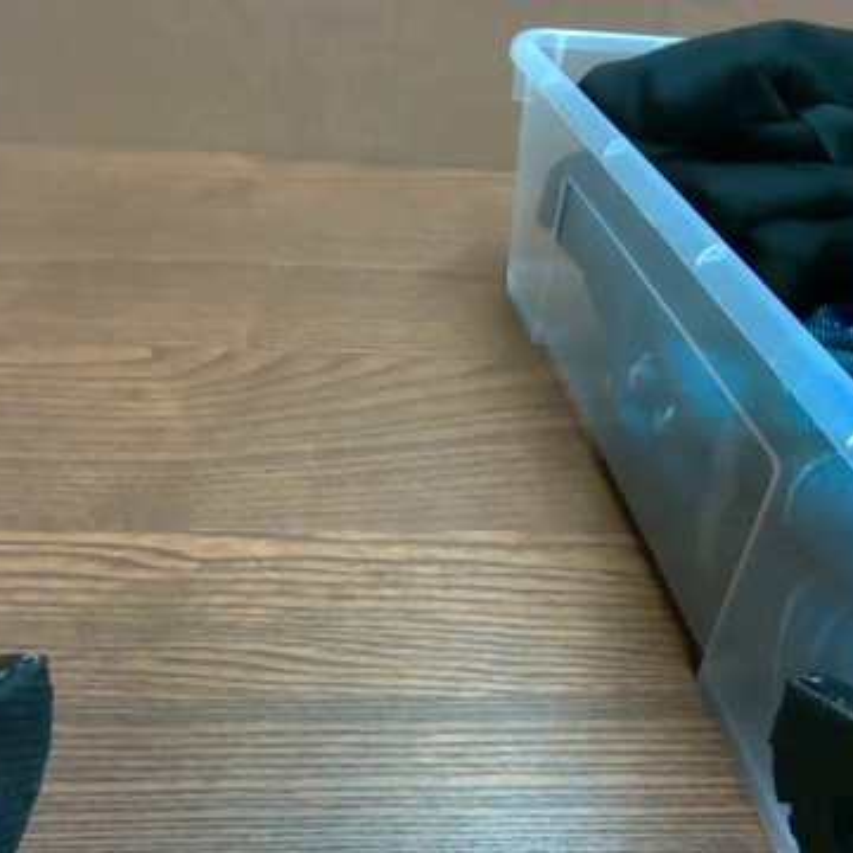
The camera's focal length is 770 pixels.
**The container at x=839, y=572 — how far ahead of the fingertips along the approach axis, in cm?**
approx. 8.4cm

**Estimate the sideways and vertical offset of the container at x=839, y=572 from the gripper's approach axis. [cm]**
right 10.5cm, then down 4.3cm

